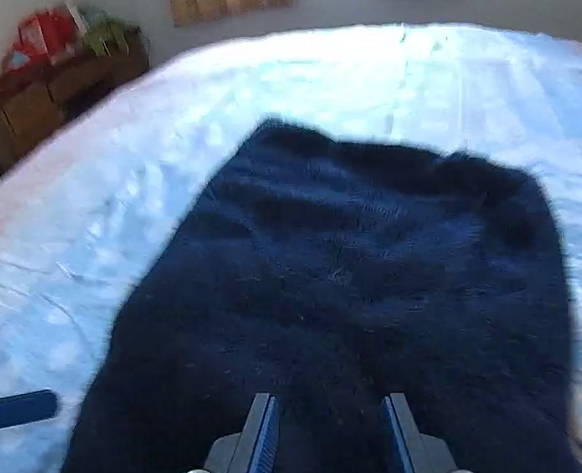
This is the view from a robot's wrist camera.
(1) Give me the direct distance from the surface at column 193, row 245 to the surface at column 20, row 305.
Solution: 24.8 cm
(2) How far off is the surface at column 483, row 329 from the surface at column 408, row 429?
Solution: 5.7 cm
(3) What distance is the surface at column 483, row 329 from the camera at?
Solution: 12.2 cm
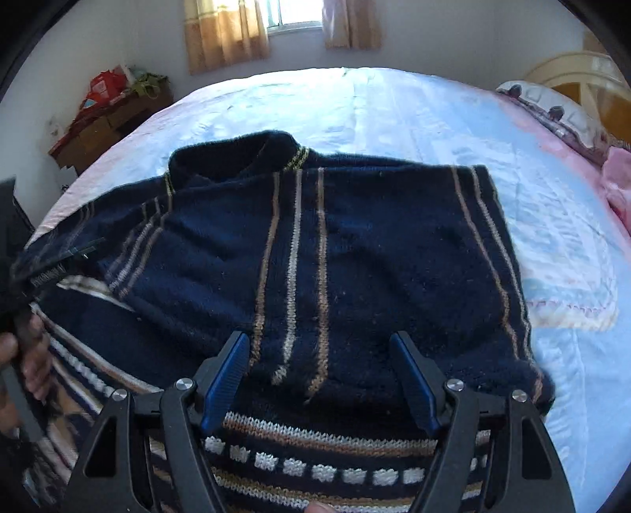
(4) Give me the direct distance from the surface at column 411, row 365 to the surface at column 483, row 223.
Solution: 12.3 cm
(5) How far off is the surface at column 264, row 335 from the surface at column 239, row 195?
Solution: 11.8 cm
(6) What distance is the surface at column 264, row 335 from the camera at?
Solution: 11.6 cm
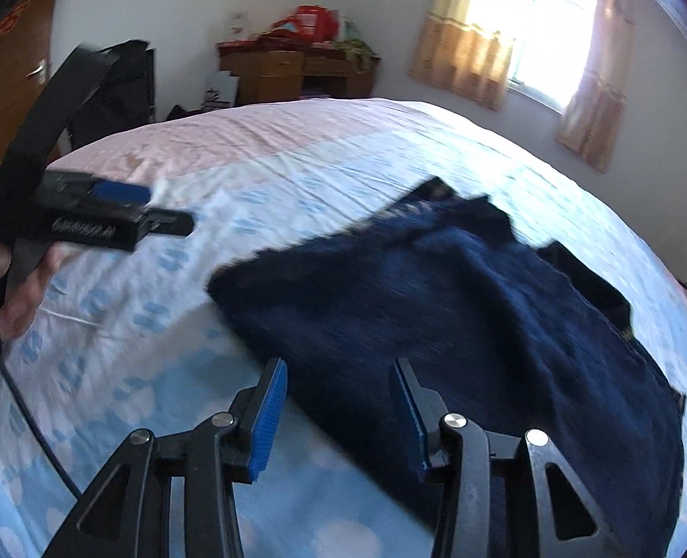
(7) Give me the direct distance from the surface at column 319, row 127 to the surface at column 320, row 497.
Solution: 51.2 cm
(8) How far off is the surface at column 272, row 252 from the surface at column 542, row 264?
Solution: 23.4 cm
(9) What distance is the surface at column 265, row 54 from the camera at?
Solution: 121.8 cm
